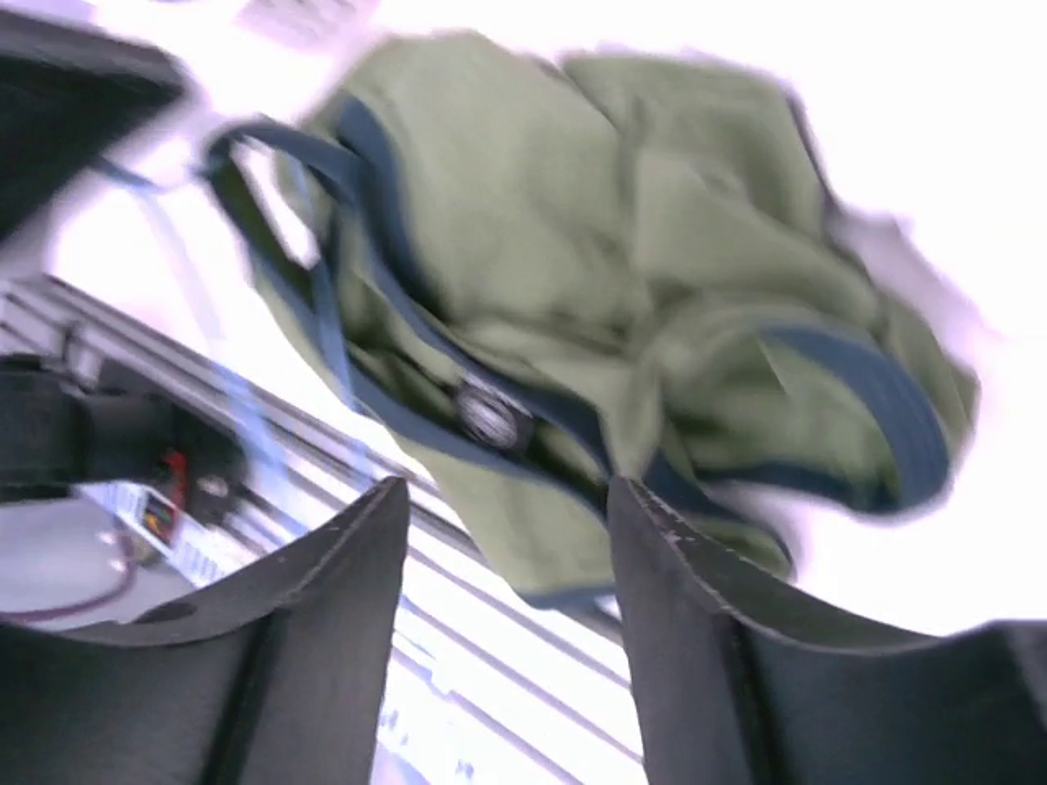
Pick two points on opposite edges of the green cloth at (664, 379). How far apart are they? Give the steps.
Physical span ≈ 26.0 cm
Endpoints: (440, 37), (789, 570)
Span in pixels = sqrt((789 - 440)^2 + (570 - 37)^2) = 637 px
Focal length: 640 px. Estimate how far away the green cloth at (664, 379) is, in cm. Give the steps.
Depth = focal length * physical span / span in pixels = 640 * 26.0 / 637 = 26.1 cm
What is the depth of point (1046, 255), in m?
0.163
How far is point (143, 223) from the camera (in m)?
0.516
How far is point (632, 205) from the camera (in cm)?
23.9
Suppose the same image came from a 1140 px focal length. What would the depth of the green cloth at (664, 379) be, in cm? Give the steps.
Depth = focal length * physical span / span in pixels = 1140 * 26.0 / 637 = 46.5 cm
